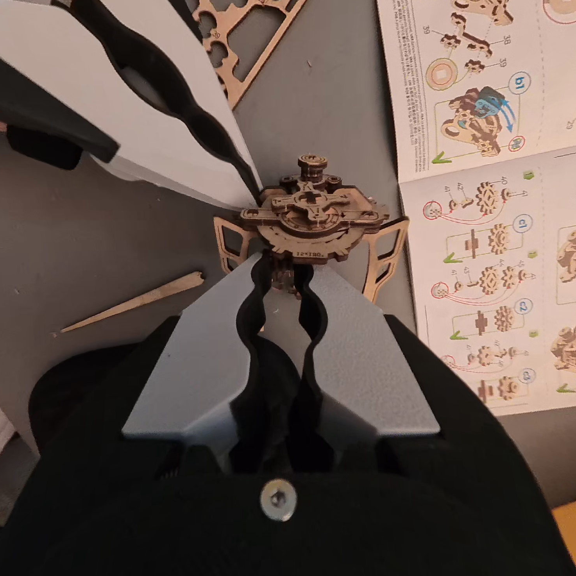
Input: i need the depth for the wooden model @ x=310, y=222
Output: It's about 11.5 centimetres away.
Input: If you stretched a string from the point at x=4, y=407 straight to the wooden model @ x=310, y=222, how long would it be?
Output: It's about 26.3 centimetres.
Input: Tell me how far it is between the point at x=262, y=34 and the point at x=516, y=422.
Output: They're about 27.2 centimetres apart.
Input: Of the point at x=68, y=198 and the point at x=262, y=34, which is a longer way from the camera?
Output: The point at x=68, y=198 is farther.
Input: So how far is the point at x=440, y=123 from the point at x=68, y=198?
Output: The distance is about 21.6 centimetres.
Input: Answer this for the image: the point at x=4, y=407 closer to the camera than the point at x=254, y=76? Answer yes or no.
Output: No.
